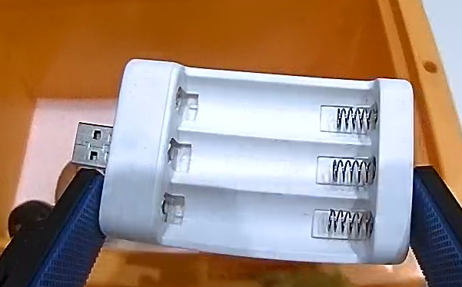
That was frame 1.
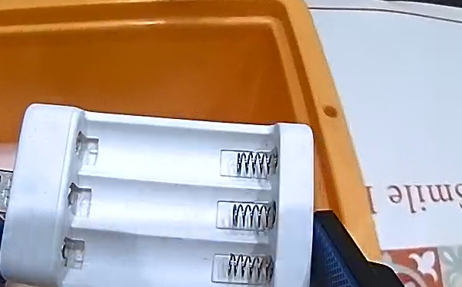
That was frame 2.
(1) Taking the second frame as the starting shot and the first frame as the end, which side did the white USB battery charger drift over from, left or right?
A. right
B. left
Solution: B
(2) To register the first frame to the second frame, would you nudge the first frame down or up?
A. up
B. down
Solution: B
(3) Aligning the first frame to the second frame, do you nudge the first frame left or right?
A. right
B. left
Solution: B
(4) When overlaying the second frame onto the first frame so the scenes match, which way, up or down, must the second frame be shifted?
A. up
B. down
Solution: A
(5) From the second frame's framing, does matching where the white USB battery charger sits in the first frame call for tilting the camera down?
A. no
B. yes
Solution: B
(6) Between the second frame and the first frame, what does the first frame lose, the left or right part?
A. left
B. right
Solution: B
